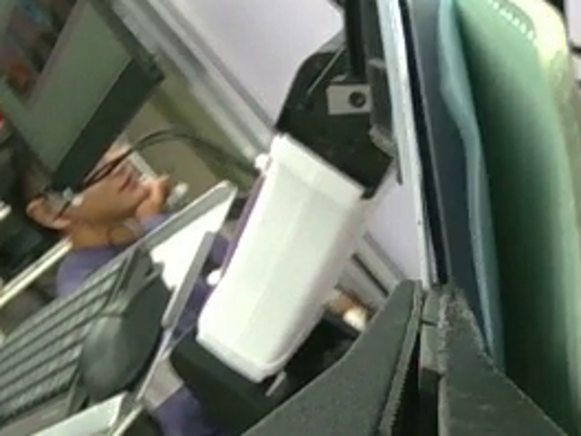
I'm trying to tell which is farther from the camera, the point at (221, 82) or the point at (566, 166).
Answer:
The point at (221, 82)
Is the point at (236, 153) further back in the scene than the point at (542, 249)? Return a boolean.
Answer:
True
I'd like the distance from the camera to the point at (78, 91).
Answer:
Approx. 30.4 inches
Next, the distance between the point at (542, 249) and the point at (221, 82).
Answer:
Approx. 28.2 inches
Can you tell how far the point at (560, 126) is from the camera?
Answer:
Approx. 4.1 inches
